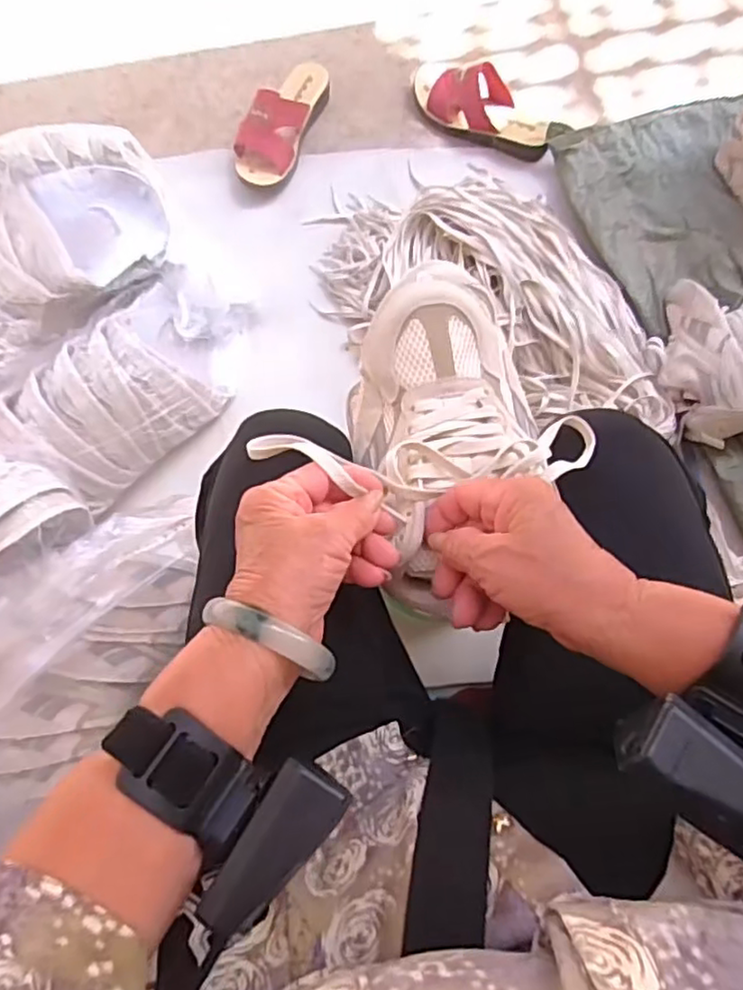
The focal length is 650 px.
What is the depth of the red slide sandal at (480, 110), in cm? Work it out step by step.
Edges: (412, 80), (549, 127)
Real size ~ 21.8 cm
Apparent size = sqrt((549 - 412)**2 + (127 - 80)**2) = 145 px
Distance = focal length * real size / apparent size = 650 * 21.8 / 145 = 97.7 cm
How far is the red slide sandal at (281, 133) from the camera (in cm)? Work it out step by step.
Edges: (310, 62), (250, 186)
Real size ~ 20.5 cm
Apparent size = sqrt((310 - 250)**2 + (186 - 62)**2) = 138 px
Distance = focal length * real size / apparent size = 650 * 20.5 / 138 = 96.6 cm
